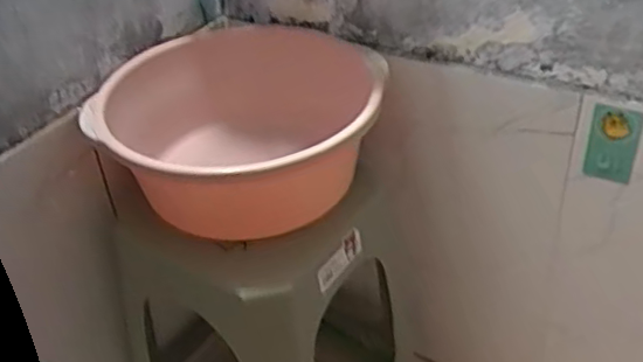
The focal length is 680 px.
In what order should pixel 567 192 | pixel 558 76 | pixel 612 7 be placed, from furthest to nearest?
pixel 567 192 → pixel 558 76 → pixel 612 7

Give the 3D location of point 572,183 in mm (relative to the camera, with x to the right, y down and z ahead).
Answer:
(339, 4, 920)

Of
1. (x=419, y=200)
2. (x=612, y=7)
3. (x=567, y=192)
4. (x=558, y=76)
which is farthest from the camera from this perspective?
(x=419, y=200)

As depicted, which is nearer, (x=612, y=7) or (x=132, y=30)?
(x=612, y=7)

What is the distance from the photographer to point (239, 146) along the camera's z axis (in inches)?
40.35

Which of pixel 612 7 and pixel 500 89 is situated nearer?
pixel 612 7

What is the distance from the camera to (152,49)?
37.26 inches

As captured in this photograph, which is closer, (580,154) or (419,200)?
(580,154)

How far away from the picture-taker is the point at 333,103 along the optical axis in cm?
97.7

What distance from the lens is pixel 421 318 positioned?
122.9cm

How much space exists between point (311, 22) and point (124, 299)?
18.41 inches

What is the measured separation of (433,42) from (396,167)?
0.242 metres

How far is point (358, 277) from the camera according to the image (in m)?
1.200

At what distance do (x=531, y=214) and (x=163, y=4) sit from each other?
626mm

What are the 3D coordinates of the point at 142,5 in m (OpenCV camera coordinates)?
(-0.257, -0.252, 0.974)

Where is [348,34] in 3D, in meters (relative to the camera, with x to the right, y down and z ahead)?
(0.039, -0.207, 0.959)

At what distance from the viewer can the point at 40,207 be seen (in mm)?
847

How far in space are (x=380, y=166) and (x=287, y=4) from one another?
11.72 inches

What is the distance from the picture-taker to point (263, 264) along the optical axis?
2.693 feet

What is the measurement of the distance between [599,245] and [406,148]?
0.313 m

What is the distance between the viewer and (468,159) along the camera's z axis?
3.264 feet

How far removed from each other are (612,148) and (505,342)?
0.468 m

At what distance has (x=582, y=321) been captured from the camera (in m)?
1.082
